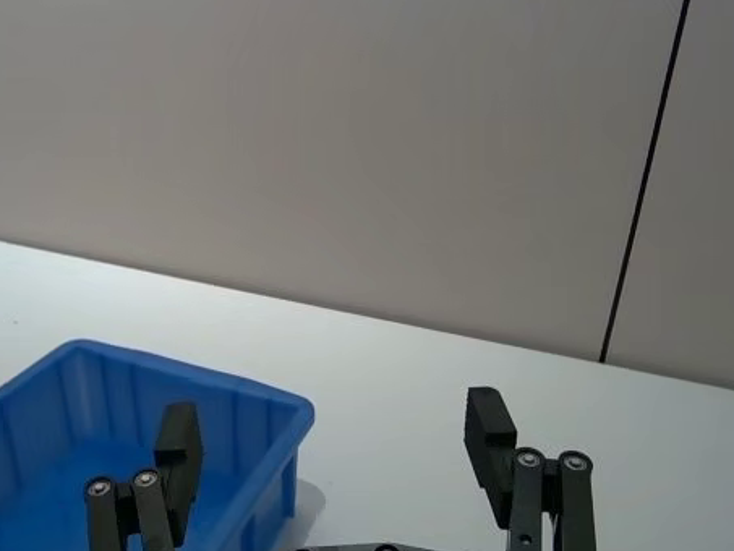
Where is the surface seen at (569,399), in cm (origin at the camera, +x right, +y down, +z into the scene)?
(15.7, 9.7, 51.6)

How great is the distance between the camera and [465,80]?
508 millimetres

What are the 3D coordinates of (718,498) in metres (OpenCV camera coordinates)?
(0.224, 0.142, 0.431)

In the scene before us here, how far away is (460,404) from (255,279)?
0.838 feet

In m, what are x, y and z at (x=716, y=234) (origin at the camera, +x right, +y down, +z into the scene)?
(0.267, -0.032, 0.507)

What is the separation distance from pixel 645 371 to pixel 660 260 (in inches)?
4.17

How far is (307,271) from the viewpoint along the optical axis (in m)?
0.63

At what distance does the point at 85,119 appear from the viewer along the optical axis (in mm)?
621

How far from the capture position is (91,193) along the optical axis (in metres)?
0.66

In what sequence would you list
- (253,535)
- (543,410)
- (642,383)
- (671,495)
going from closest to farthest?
1. (253,535)
2. (671,495)
3. (543,410)
4. (642,383)

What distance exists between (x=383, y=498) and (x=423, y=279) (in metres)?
0.24

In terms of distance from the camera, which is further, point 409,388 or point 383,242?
point 383,242

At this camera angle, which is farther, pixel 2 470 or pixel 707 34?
pixel 707 34

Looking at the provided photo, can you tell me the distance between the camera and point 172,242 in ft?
2.15

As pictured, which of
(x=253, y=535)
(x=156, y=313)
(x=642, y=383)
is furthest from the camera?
(x=156, y=313)

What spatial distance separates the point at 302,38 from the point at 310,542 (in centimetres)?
38.8

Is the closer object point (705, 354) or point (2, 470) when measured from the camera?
point (2, 470)

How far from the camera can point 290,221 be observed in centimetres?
60.6

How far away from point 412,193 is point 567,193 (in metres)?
0.13

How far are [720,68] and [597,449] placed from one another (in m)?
0.28

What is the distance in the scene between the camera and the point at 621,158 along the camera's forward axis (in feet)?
1.65

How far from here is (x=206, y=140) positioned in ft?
1.95

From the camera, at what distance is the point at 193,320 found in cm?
58.0
